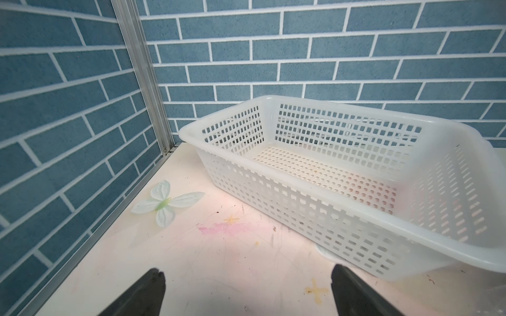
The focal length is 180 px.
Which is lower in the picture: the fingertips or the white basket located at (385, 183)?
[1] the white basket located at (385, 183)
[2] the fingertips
[2]
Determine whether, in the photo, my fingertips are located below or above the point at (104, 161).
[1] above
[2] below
[2]
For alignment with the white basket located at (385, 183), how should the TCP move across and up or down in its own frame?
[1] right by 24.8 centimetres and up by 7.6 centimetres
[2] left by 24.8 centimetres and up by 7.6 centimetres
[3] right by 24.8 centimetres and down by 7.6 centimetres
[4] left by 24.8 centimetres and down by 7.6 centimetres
[3]
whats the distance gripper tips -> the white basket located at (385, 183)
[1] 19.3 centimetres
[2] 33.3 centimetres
[2]
